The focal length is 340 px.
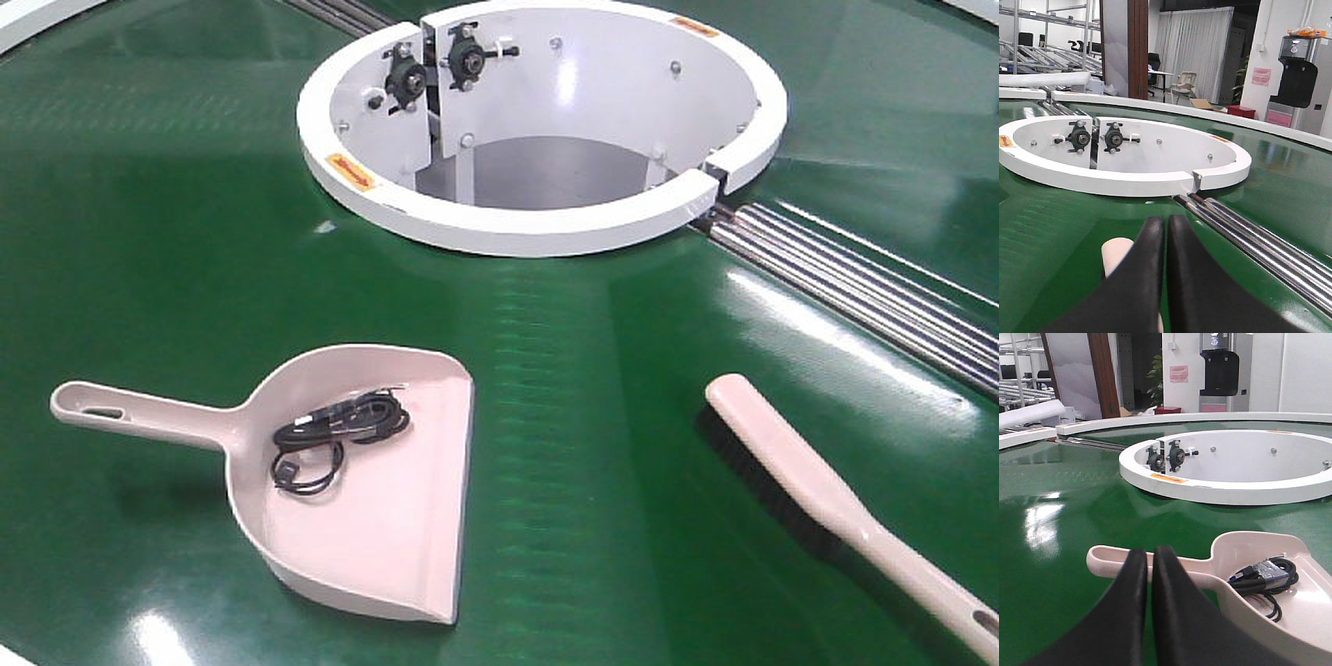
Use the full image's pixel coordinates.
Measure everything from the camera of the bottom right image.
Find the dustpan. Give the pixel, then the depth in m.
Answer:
(1311, 610), 0.371 m

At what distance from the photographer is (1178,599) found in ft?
0.29

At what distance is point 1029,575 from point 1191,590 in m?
0.40

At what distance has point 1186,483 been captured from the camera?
0.66 meters

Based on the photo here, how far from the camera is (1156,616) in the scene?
0.366ft

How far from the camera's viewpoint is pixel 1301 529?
54.9 centimetres

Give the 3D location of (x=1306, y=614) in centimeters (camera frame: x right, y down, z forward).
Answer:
(14.3, 11.7, 36.5)

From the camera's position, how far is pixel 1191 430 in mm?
1437

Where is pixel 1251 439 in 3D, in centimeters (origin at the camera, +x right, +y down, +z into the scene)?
(28.3, -20.0, 114.9)

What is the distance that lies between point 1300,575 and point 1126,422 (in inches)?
49.66

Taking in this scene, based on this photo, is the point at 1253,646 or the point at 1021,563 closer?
the point at 1253,646

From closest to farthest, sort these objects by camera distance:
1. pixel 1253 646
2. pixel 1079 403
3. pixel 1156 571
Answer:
pixel 1253 646 → pixel 1156 571 → pixel 1079 403

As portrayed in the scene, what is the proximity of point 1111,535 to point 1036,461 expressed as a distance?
0.56 m

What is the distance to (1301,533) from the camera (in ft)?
1.76

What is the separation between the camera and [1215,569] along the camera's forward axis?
1.222 ft

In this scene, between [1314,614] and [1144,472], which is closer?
[1314,614]

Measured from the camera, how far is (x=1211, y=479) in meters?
1.17

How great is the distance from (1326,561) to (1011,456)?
925 millimetres
